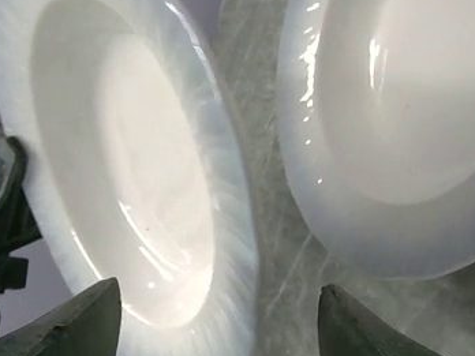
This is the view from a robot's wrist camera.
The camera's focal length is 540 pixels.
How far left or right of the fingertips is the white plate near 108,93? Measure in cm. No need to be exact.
5 cm to the left
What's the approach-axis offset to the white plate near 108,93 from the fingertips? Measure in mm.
100 mm
